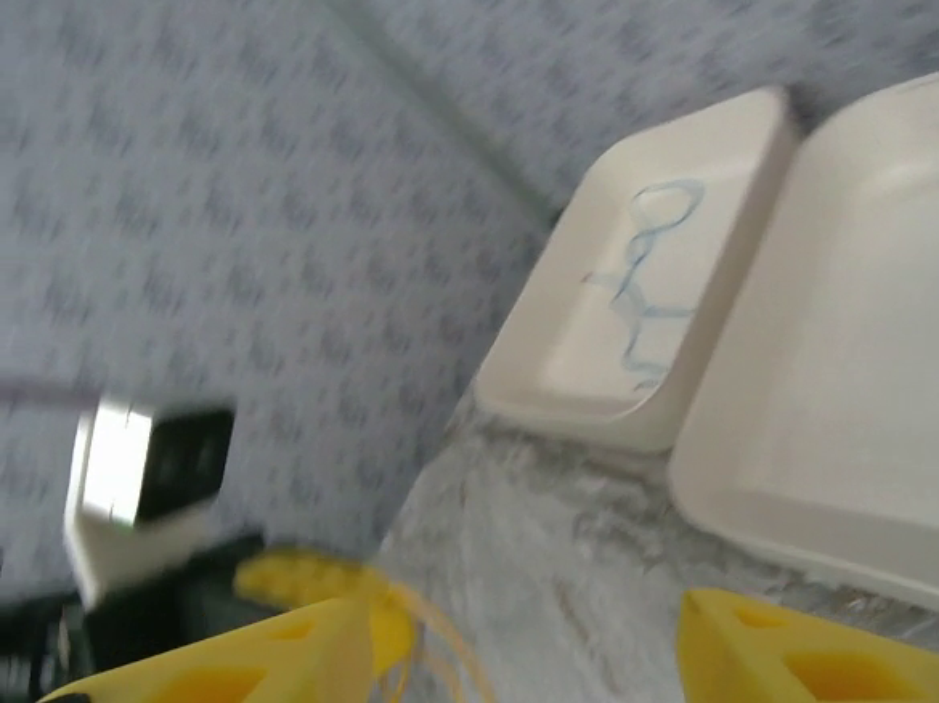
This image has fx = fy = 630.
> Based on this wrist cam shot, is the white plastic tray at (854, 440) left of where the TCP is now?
No.
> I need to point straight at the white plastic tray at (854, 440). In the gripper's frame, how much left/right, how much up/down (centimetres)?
22.6cm right; 13.9cm down.
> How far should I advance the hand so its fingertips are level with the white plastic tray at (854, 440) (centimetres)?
Around 29.1cm.
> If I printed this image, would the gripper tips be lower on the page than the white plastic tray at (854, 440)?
Yes.
